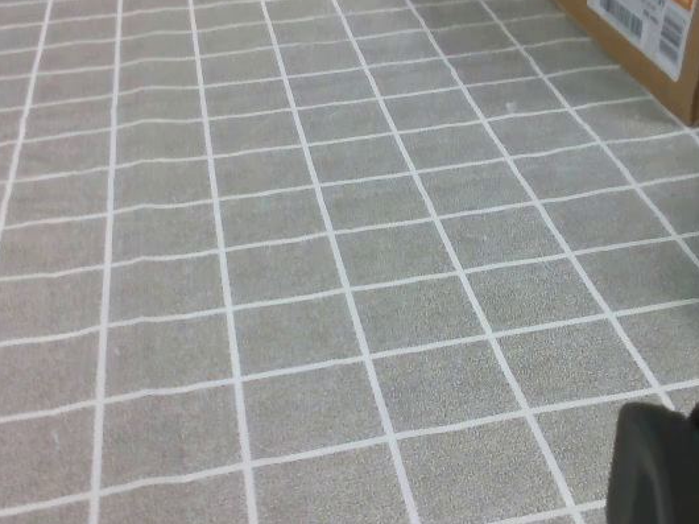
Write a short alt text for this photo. A grey surface with a grid of white lines, with part of a brown box at the top right and a dark object at the lower right edge.
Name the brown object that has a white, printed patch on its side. It looks like a cardboard box.
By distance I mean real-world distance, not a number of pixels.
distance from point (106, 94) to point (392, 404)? About 0.284 m
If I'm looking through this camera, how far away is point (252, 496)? About 0.252 m
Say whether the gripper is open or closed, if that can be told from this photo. It can't be told, because only a dark part that may belong to the gripper shows at the lower right edge.
